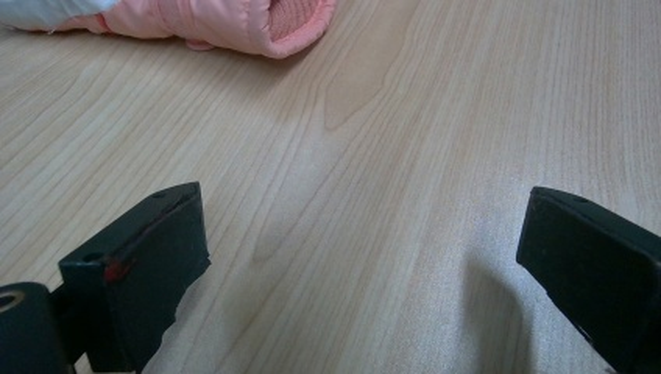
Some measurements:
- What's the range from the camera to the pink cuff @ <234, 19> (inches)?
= 5.3
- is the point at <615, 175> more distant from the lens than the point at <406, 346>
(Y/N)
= Y
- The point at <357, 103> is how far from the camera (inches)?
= 5.7
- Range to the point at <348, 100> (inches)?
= 5.8
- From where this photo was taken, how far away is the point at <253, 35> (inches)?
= 5.4
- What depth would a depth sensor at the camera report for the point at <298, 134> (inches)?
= 5.4
